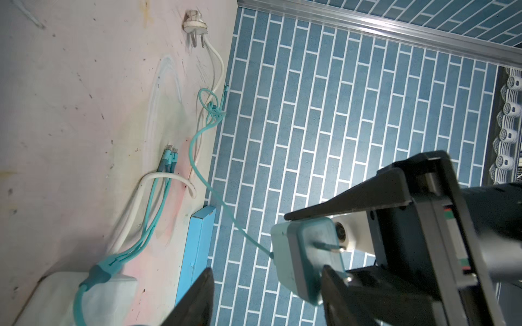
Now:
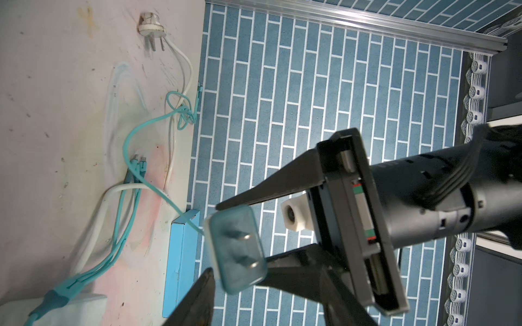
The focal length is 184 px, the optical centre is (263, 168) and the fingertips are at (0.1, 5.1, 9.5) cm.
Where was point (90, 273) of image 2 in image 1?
[124, 254]
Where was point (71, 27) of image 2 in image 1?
[131, 18]
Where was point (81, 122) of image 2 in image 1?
[130, 107]
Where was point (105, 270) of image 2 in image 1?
[136, 254]
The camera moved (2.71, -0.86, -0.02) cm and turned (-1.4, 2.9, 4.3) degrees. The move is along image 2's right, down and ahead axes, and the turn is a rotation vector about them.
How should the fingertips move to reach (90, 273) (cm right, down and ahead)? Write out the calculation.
In image 1: (124, 254)
Lens distortion: small
With the camera's turn undone = (124, 254) rotated by (1.4, -2.9, -4.3) degrees = (118, 263)
Disparity in x = 118 − 90 = 28 px
Pixels from centre = 118 − 263 = -145 px
Depth = (focal length × move right − pixels from centre × move ahead) / disparity = (184 × 2.71 − (-145) × (-0.02)) / 28 = (498.64 − 2.9) / 28 = 495.74 / 28 = 17.7 cm
Right of the camera ≈ -16.8 cm
Down from the camera ≈ 9.4 cm
From the fingertips = (right, down, depth) − fingertips = (-16.8, 9.4, 17.7) − (0.1, 5.1, 9.5) = (-16.9, 4.3, 8.2) cm
Between the fingers? no
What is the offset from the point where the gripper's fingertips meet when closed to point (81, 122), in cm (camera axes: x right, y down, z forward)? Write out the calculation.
In image 1: (130, 107)
Lens distortion: small
With the camera's turn undone = (130, 107) rotated by (1.4, -2.9, -4.3) degrees = (109, 110)
Disparity in x = 109 − 81 = 28 px
Pixels from centre = 109 − 263 = -154 px
Depth = (focal length × move right − pixels from centre × move ahead) / disparity = (184 × 2.71 − (-154) × (-0.02)) / 28 = (498.64 − 3.08) / 28 = 495.56 / 28 = 17.7 cm
Right of the camera ≈ -17.6 cm
Down from the camera ≈ -4.2 cm
From the fingertips = (right, down, depth) − fingertips = (-17.6, -4.2, 17.7) − (0.1, 5.1, 9.5) = (-17.7, -9.3, 8.2) cm
Between the fingers? no
